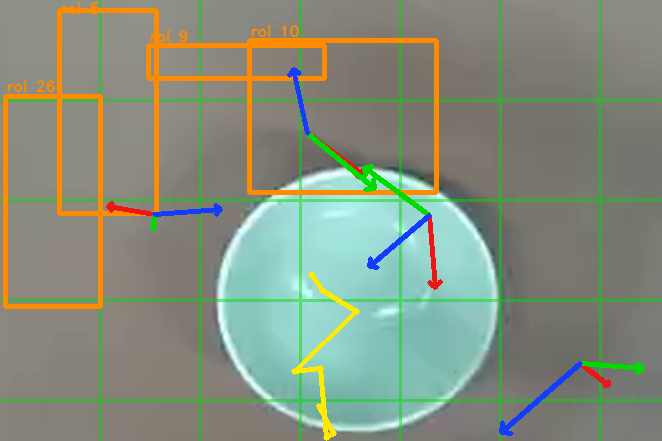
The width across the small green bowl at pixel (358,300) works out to 12.4 centimeters.
